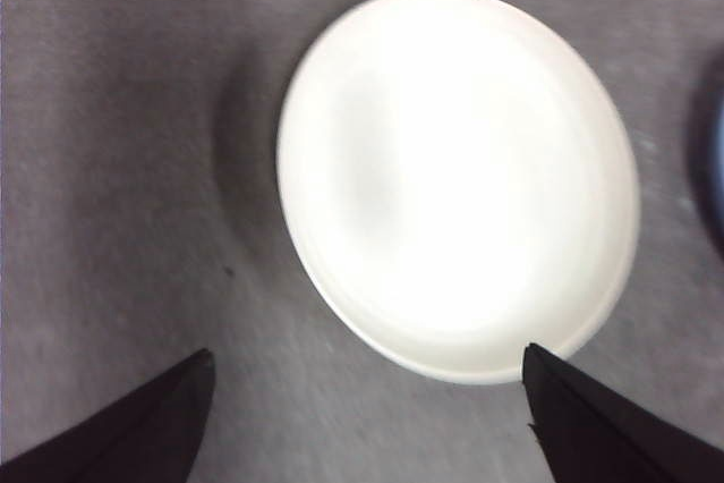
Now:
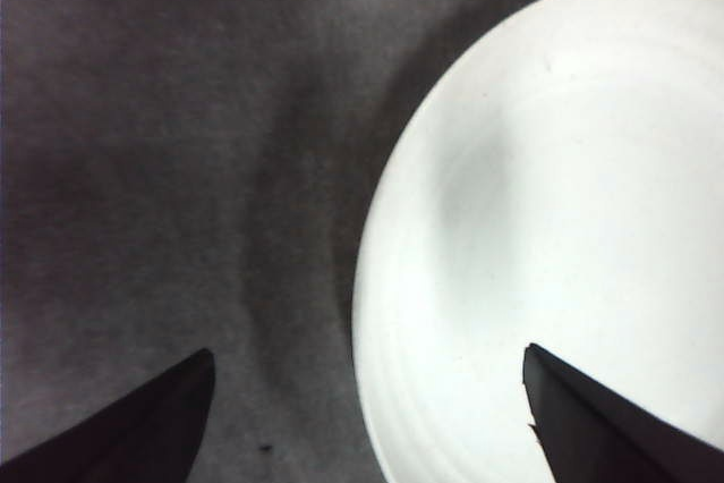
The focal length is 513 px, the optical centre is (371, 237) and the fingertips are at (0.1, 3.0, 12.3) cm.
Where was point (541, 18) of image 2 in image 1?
[393, 5]
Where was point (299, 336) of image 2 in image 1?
[249, 201]
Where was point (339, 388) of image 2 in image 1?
[276, 236]
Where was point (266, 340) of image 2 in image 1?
[228, 202]
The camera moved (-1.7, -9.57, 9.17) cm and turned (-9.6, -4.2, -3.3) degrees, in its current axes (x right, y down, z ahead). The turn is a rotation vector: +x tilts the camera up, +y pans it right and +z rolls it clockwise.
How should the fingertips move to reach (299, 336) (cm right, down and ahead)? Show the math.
Same point in image 1: (249, 201)
Lens distortion: small
Corrected for the turn = (249, 201) rotated by (9.6, 4.2, 3.3) degrees = (290, 108)
Shift in y = 108 - 336 = -228 px
Pixels from centre = 108 - 237 = -129 px
Depth = (focal length * move down - pixels from centre * move ahead) / shift = (513 * (-9.57) - (-129) * 9.17) / (-228) = (-4909.41 - (-1182.93)) / (-228) = -3726.48 / (-228) = 16.3 cm
Right of the camera = (x - centre x) * depth / focal length = (299 - 371) * 16.3 / 513 = -2.3 cm
Down from the camera = (y - centre y) * depth / focal length = (336 - 237) * 16.3 / 513 = 3.1 cm
Offset = (right, down, depth) - fingertips = (-2.3, 3.1, 16.3) - (0.1, 3.0, 12.3) = (-2.4, 0.1, 4.0) cm
Between the fingers? no
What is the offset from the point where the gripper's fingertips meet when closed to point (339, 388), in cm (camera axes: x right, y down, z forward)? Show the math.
Same point in image 1: (276, 236)
Lens distortion: small
Corrected for the turn = (276, 236) rotated by (9.6, 4.2, 3.3) degrees = (316, 145)
Shift in y = 145 - 388 = -243 px
Pixels from centre = 145 - 237 = -92 px
Depth = (focal length * move down - pixels from centre * move ahead) / shift = (513 * (-9.57) - (-92) * 9.17) / (-243) = (-4909.41 - (-843.64)) / (-243) = -4065.77 / (-243) = 16.7 cm
Right of the camera = (x - centre x) * depth / focal length = (339 - 371) * 16.7 / 513 = -1.0 cm
Down from the camera = (y - centre y) * depth / focal length = (388 - 237) * 16.7 / 513 = 4.9 cm
Offset = (right, down, depth) - fingertips = (-1.0, 4.9, 16.7) - (0.1, 3.0, 12.3) = (-1.1, 1.9, 4.4) cm
Between the fingers? no
